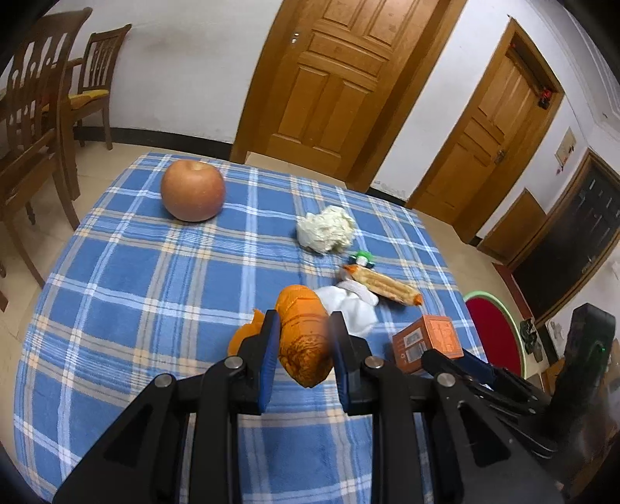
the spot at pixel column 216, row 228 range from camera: 25.2 centimetres
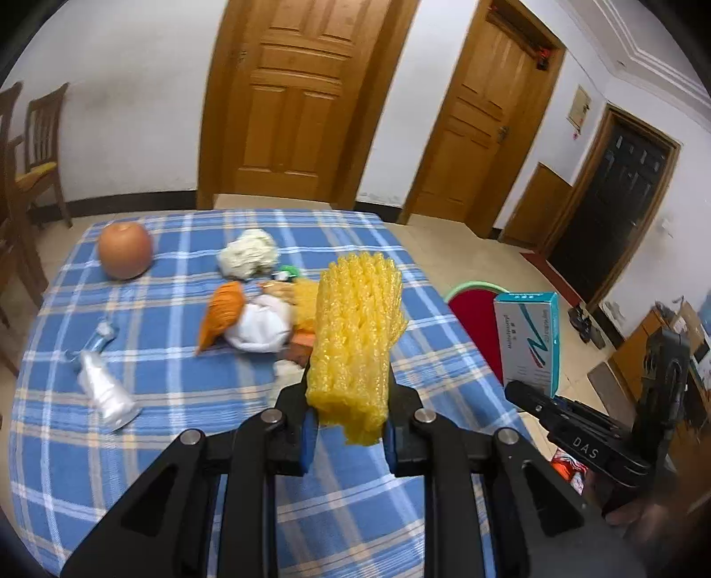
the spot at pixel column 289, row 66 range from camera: 114.6 centimetres
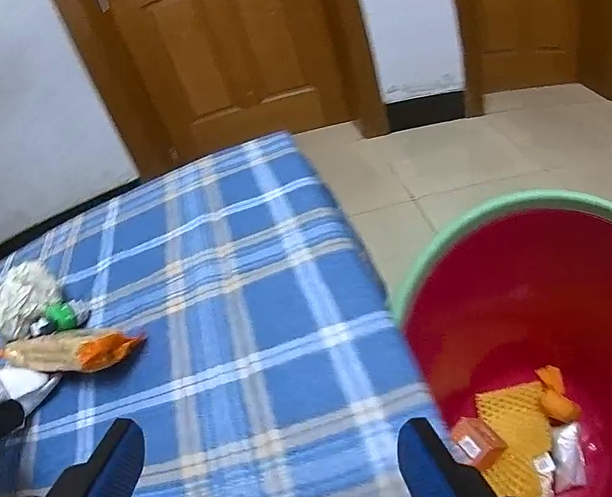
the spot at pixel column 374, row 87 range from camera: 149.4 centimetres
